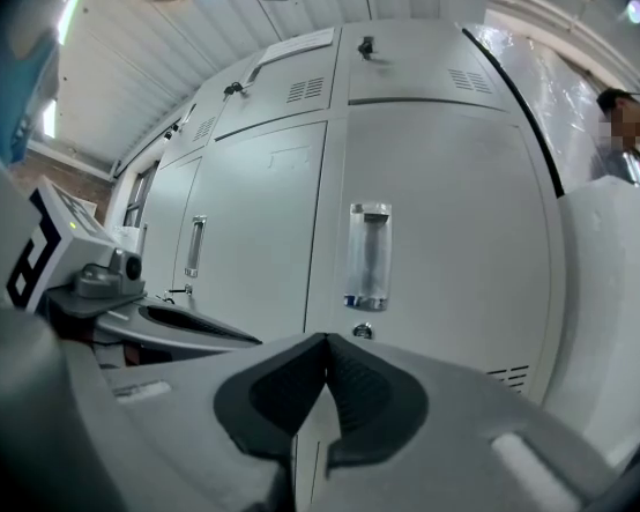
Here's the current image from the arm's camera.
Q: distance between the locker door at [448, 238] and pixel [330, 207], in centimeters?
Just about 13cm.
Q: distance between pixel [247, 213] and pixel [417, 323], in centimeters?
Just about 26cm.
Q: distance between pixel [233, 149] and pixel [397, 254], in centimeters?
Just about 33cm.
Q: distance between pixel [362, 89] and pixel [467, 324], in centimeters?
Just about 35cm.
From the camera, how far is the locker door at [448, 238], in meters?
The depth is 0.15m.
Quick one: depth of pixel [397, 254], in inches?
It's roughly 7in from the lens.
